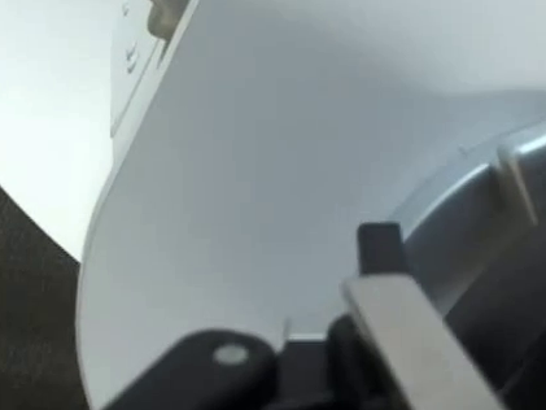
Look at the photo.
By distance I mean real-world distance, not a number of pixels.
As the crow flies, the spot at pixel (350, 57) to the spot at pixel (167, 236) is 2.2 inches.
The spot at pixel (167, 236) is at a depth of 8.3 inches.
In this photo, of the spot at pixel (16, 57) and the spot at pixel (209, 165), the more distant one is the spot at pixel (16, 57).
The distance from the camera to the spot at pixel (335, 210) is 8.4 inches.
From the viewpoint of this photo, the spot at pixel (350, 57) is 8.0 inches away.
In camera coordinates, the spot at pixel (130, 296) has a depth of 8.4 inches.
